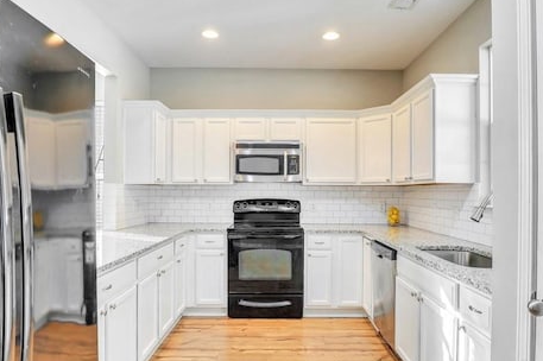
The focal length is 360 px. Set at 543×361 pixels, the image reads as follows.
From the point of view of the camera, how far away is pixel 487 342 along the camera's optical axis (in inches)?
58.8

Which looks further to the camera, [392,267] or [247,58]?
[247,58]

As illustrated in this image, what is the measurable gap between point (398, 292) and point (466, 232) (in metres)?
0.76

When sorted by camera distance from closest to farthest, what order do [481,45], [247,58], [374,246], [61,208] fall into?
[61,208]
[481,45]
[374,246]
[247,58]

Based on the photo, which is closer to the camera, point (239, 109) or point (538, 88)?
point (538, 88)

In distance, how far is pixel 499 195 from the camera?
129 cm

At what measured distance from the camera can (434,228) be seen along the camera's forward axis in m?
3.39

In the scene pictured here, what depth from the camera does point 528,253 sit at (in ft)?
3.71

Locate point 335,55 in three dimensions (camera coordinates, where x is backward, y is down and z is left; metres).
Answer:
(-3.94, -1.32, -0.68)

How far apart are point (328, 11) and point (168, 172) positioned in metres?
2.28

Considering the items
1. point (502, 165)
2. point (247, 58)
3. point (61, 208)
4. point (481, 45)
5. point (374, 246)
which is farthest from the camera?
point (247, 58)

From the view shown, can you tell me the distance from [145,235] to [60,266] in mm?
2089

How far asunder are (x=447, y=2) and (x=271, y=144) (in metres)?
2.00

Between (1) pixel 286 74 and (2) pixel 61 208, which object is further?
(1) pixel 286 74

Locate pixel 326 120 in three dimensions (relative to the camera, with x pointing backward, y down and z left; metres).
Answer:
(-4.08, -0.66, -0.61)

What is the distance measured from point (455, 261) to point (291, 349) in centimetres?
145

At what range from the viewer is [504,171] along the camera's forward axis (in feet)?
4.15

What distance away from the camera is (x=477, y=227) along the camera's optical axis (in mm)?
2656

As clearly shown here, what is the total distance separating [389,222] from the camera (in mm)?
4209

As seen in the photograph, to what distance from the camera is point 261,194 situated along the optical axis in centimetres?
430

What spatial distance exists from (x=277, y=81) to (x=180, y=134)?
132cm

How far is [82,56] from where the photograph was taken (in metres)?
1.25

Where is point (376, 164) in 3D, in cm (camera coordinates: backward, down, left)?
(-386, -16, -111)
